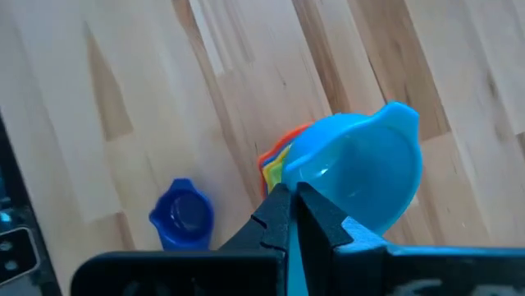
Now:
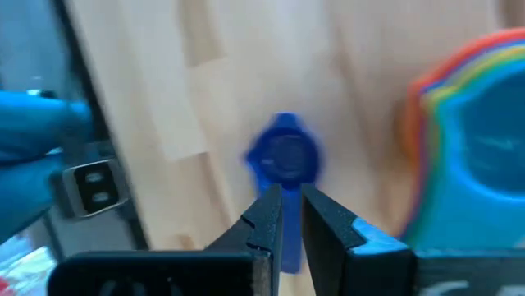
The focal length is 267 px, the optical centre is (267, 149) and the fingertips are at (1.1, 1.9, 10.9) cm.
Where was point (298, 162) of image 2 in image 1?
[195, 218]
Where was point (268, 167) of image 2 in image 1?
[172, 223]
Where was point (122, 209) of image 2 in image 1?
[37, 273]
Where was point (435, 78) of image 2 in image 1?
[272, 153]
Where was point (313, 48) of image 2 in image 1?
[203, 125]
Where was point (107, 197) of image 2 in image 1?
[18, 265]
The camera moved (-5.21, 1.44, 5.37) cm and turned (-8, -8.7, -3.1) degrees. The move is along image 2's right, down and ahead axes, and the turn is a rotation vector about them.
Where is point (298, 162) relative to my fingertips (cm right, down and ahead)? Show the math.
Match in image 1: (195, 218)
Lens distortion: small
Without the rotation = (195, 218) rotated by (8, 8.7, 3.1) degrees = (236, 175)
Disparity in x = 236 − 298 = -62 px
Pixels from centre = 236 − 267 = -31 px
Depth = (focal length × move right − pixels from centre × move ahead) ÷ disparity = (267 × (-5.21) − (-31) × 5.37) ÷ (-62) = (-1391.07 − (-166.47)) ÷ (-62) = -1224.6 ÷ (-62) = 19.8 cm
Right of the camera = (x − centre x) × depth ÷ focal length = (298 − 267) × 19.8 ÷ 267 = 2.3 cm
Down from the camera = (y − centre y) × depth ÷ focal length = (162 − 149) × 19.8 ÷ 267 = 1.0 cm
Offset = (right, down, depth) − fingertips = (2.3, 1.0, 19.8) − (1.1, 1.9, 10.9) = (1.2, -0.9, 8.9) cm
If I closed now, would that point be between the fingertips? no
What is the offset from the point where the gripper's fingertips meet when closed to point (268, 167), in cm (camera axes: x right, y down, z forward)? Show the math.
Match in image 1: (172, 223)
Lens distortion: small
Without the rotation = (172, 223) rotated by (8, 8.7, 3.1) degrees = (215, 178)
Disparity in x = 215 − 268 = -53 px
Pixels from centre = 215 − 267 = -52 px
Depth = (focal length × move right − pixels from centre × move ahead) ÷ disparity = (267 × (-5.21) − (-52) × 5.37) ÷ (-53) = (-1391.07 − (-279.24)) ÷ (-53) = -1111.83 ÷ (-53) = 21.0 cm
Right of the camera = (x − centre x) × depth ÷ focal length = (268 − 267) × 21.0 ÷ 267 = 0.1 cm
Down from the camera = (y − centre y) × depth ÷ focal length = (167 − 149) × 21.0 ÷ 267 = 1.4 cm
Offset = (right, down, depth) − fingertips = (0.1, 1.4, 21.0) − (1.1, 1.9, 10.9) = (-1.0, -0.5, 10.1) cm
If I closed now, would that point be between the fingertips? no
